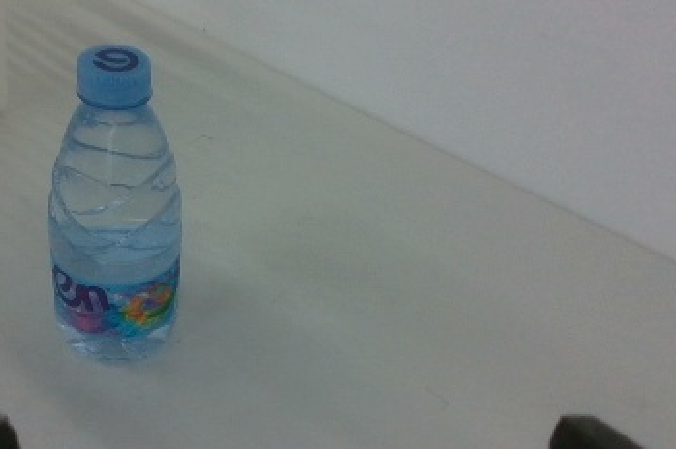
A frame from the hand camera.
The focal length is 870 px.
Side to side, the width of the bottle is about 6.1 centimeters.
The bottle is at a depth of 39.3 centimeters.
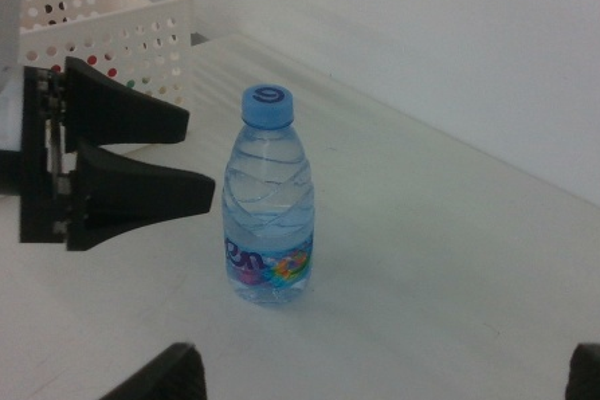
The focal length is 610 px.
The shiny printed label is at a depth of 42.7 centimeters.
